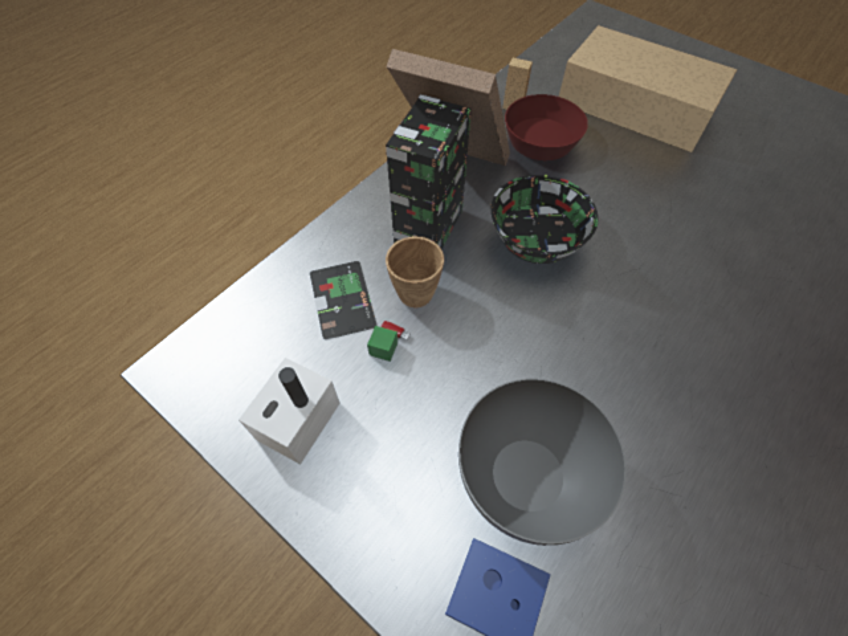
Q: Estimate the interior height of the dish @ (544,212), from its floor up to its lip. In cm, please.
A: 3 centimeters
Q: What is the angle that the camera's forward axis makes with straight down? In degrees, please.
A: 32°
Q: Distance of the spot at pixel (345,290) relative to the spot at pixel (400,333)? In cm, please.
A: 8 centimeters
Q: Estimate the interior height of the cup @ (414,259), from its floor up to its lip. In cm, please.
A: 5 centimeters
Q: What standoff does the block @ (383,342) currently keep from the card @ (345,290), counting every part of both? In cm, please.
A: 1 centimeter
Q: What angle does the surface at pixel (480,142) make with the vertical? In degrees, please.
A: 34°
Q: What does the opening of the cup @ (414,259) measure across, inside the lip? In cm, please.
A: 5 centimeters
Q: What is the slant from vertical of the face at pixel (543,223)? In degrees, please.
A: 90°
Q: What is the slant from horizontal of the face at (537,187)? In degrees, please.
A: 68°
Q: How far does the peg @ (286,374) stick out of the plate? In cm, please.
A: 5 centimeters
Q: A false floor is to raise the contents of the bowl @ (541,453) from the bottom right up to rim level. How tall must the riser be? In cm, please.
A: 6 centimeters
